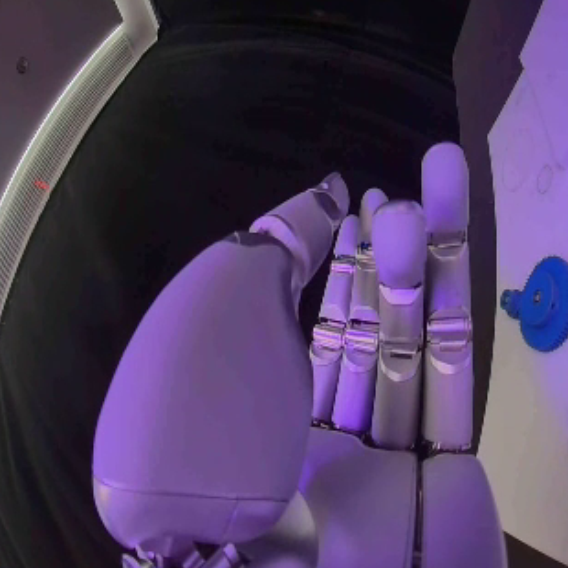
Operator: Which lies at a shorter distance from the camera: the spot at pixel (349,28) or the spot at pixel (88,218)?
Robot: The spot at pixel (88,218).
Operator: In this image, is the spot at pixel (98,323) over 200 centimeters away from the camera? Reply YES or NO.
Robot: NO.
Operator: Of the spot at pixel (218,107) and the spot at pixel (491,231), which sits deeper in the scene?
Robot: The spot at pixel (218,107).
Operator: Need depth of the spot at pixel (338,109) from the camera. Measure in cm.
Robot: 82.0 centimeters.
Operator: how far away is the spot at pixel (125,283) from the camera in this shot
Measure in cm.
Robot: 73.5 centimeters.
